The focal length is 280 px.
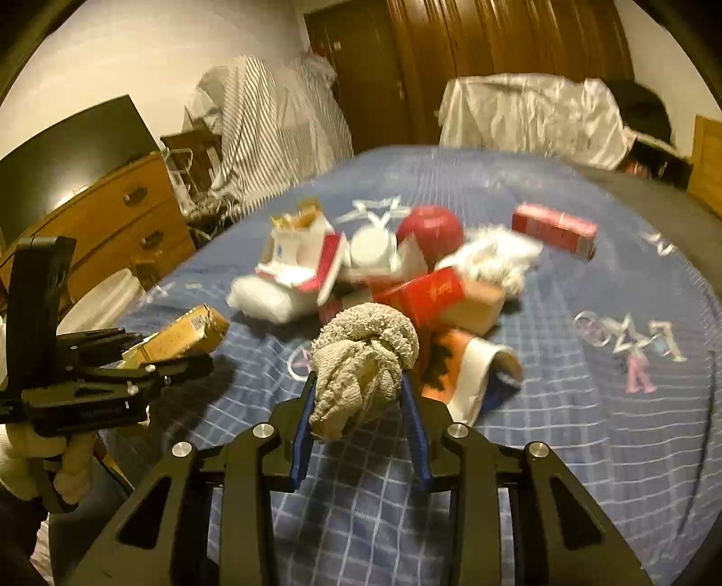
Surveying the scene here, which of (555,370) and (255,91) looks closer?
(555,370)

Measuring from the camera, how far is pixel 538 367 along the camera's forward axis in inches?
6.22

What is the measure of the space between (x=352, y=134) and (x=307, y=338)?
104.81 inches

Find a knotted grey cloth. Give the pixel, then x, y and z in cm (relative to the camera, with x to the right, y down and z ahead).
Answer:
[361, 355], at (0.0, 1.9, 11.0)

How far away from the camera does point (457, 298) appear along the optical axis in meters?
0.171

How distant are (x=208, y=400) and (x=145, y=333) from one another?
0.159 m

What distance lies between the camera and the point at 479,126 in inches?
44.02

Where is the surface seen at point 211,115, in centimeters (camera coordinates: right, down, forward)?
(-86.3, -112.1, 114.3)

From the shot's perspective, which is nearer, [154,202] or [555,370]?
[555,370]

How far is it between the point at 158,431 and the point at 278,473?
0.585ft

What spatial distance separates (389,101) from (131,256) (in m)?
2.377

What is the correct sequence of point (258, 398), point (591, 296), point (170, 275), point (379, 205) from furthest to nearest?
point (379, 205), point (170, 275), point (591, 296), point (258, 398)

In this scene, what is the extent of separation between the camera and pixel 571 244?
27.6 centimetres

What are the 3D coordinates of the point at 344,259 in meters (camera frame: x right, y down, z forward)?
(-0.011, -0.032, 0.179)

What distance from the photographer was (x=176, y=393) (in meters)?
0.191

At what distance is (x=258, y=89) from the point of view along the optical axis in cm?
108.3

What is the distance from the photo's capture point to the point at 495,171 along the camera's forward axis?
0.632 m

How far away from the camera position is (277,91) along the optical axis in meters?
1.218

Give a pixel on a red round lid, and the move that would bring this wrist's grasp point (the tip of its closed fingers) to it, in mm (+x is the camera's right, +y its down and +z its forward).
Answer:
(431, 231), offset (68, -112, 130)

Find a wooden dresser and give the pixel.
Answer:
(118, 217)
